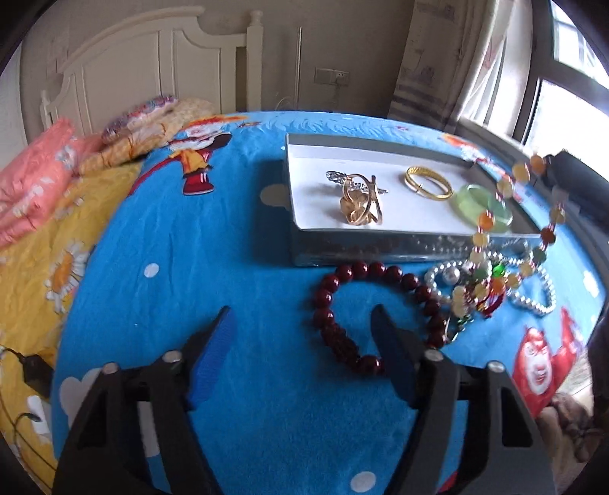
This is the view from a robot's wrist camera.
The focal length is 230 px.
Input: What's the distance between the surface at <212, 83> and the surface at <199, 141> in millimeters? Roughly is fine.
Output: 886 millimeters
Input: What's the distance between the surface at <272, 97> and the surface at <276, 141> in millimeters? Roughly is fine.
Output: 912 millimeters
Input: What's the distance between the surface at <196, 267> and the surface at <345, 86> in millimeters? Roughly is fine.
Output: 1221 millimeters
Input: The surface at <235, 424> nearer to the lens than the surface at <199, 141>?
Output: yes
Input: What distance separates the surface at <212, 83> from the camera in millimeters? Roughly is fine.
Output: 862 millimeters
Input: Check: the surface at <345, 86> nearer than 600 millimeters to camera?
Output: no
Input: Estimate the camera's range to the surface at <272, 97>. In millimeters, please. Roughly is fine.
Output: 984 millimeters
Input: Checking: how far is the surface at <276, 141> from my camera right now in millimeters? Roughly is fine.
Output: 311 millimeters
